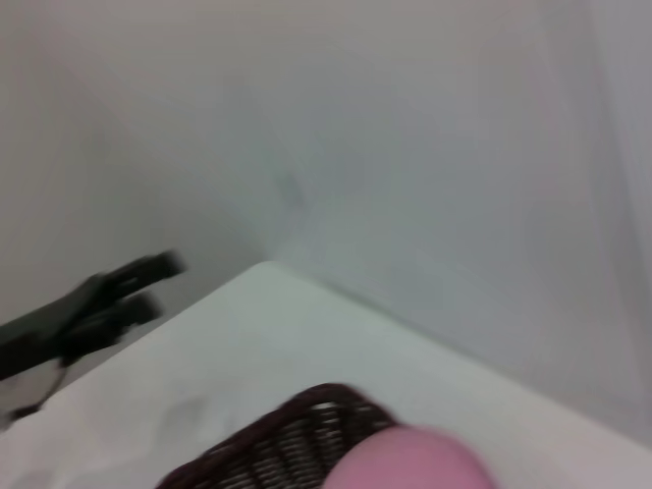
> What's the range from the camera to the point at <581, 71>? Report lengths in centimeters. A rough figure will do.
36 cm
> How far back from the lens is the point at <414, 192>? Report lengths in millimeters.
554 mm
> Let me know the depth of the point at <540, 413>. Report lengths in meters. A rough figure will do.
0.55 m
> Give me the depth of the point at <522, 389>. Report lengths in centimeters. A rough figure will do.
58 cm
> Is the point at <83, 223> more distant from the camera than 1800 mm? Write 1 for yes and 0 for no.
0
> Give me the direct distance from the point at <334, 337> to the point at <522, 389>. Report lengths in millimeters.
237 mm
